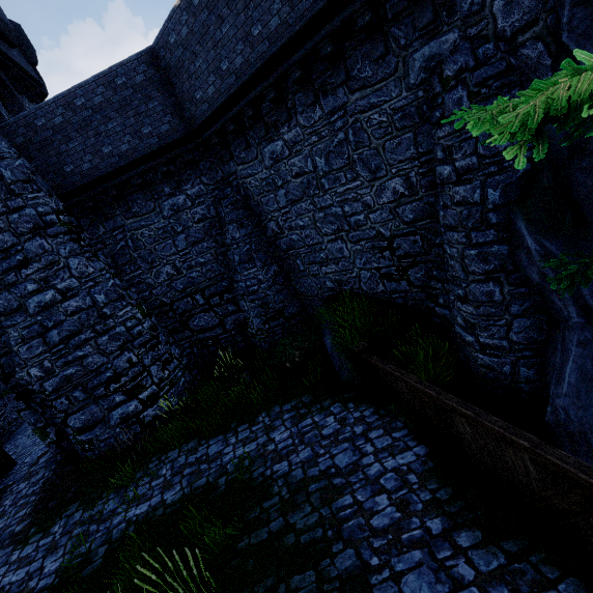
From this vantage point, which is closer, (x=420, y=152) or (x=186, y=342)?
(x=420, y=152)

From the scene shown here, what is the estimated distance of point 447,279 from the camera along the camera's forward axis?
7782 millimetres

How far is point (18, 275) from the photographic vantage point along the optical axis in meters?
9.80

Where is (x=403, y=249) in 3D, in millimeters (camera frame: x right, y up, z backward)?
(2860, 1243, -8729)

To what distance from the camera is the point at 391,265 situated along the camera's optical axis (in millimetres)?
9250

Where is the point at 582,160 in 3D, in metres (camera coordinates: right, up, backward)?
(4.33, 2.06, -4.93)

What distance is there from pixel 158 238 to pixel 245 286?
3.89 metres

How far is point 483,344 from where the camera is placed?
667cm

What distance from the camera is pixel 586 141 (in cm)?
483

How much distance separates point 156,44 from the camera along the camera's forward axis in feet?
33.9

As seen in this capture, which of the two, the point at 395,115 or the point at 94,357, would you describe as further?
the point at 94,357

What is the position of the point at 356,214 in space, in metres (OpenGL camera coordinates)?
(1.67, 2.27, -9.18)

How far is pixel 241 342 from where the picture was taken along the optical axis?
46.8 ft

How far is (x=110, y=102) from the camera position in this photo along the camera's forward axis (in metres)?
11.0

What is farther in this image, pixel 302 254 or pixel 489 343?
pixel 302 254

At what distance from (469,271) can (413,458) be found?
3703 mm

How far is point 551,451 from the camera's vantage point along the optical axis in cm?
329

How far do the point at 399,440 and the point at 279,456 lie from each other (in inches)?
105

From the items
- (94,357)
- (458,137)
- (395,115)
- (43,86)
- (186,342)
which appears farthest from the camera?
(43,86)

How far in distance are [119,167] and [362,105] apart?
27.8 ft

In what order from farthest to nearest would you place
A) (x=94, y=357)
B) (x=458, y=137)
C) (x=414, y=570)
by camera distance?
(x=94, y=357) > (x=458, y=137) > (x=414, y=570)

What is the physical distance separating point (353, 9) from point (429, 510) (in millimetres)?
8708

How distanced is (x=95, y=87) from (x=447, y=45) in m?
10.5
